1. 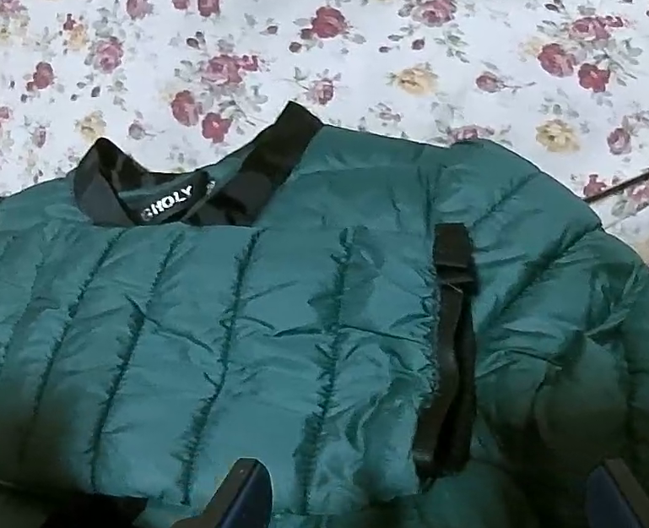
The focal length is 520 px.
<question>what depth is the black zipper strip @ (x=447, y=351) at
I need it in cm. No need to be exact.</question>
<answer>I'd estimate 19 cm.</answer>
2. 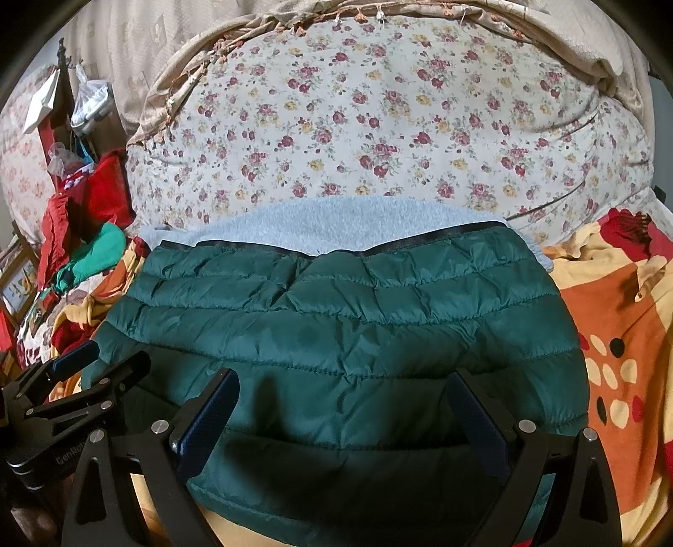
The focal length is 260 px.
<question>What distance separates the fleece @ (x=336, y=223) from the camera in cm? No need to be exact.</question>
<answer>The camera is 39 cm from the fleece @ (x=336, y=223).</answer>
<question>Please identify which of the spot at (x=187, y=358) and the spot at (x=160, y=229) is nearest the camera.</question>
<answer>I'd say the spot at (x=187, y=358).</answer>
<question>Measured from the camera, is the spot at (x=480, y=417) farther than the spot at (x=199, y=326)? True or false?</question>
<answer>False.</answer>
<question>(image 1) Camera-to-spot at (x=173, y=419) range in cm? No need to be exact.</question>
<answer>It's 21 cm away.</answer>
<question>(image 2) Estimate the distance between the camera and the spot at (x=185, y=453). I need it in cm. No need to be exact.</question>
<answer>Roughly 6 cm.</answer>
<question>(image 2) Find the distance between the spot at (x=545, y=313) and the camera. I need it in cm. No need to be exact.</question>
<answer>The spot at (x=545, y=313) sits about 14 cm away.</answer>
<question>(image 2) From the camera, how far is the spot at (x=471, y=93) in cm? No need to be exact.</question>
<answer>32 cm or so.</answer>
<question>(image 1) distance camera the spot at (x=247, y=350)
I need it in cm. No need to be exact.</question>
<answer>About 22 cm from the camera.</answer>
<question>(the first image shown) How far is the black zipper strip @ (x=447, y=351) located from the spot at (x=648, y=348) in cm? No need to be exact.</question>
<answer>About 8 cm, straight-line.</answer>
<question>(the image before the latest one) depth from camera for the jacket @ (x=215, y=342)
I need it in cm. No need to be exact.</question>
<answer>It's 23 cm away.</answer>
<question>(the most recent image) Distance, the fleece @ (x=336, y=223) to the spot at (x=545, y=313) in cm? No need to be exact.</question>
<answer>About 32 cm apart.</answer>
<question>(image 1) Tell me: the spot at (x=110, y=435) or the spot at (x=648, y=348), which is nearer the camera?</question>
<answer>The spot at (x=648, y=348) is nearer.</answer>
